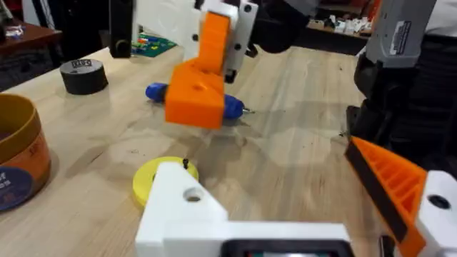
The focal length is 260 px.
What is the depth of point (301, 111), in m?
0.557
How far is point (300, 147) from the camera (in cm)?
45.8
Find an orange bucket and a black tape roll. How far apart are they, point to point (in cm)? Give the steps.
Orange bucket: at (24, 150), depth ≈ 30.1 cm
Black tape roll: at (81, 71), depth ≈ 55.4 cm
Difference across the image ≈ 16.7 cm
Depth difference = 55.4 - 30.1 = 25.3 cm
Straight-line distance = √(difference across the image² + depth difference²) = √(16.7² + 25.3²) = 30.3 cm
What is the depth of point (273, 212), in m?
0.343
